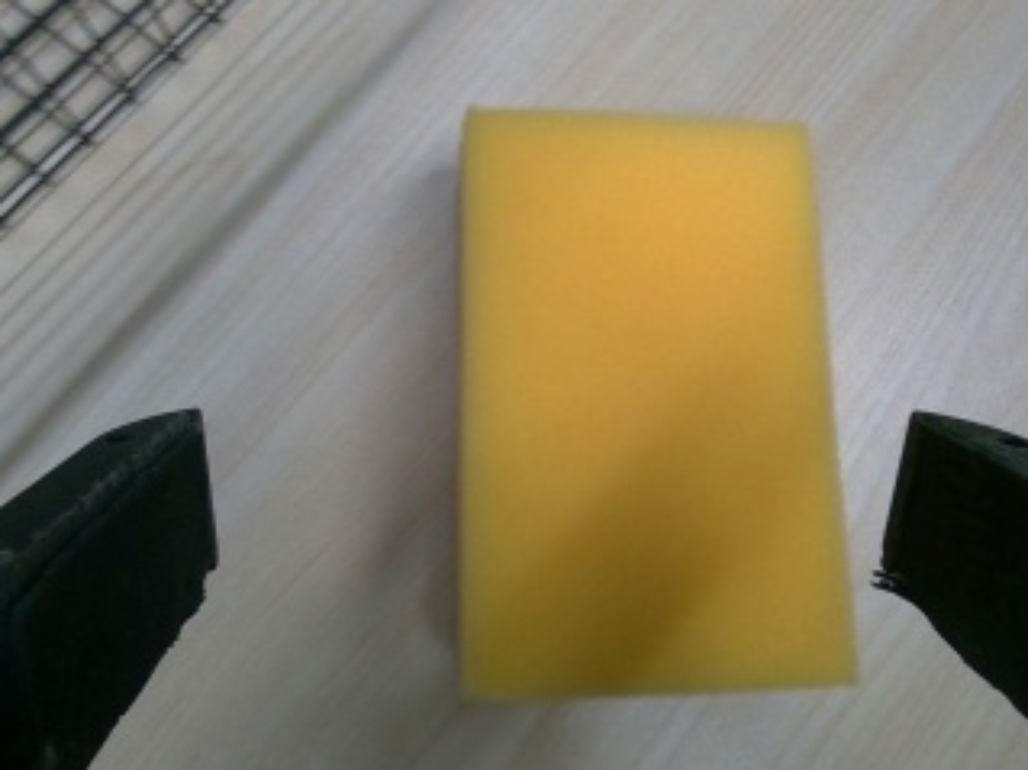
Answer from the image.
- 5 in wide hole, the sponge pass or not
= Yes
